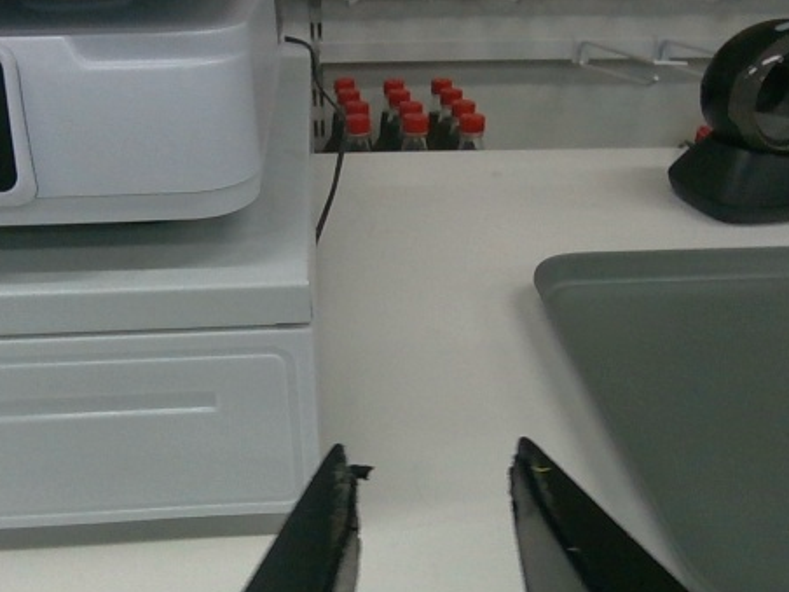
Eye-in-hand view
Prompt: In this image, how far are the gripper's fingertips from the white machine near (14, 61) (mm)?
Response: 159

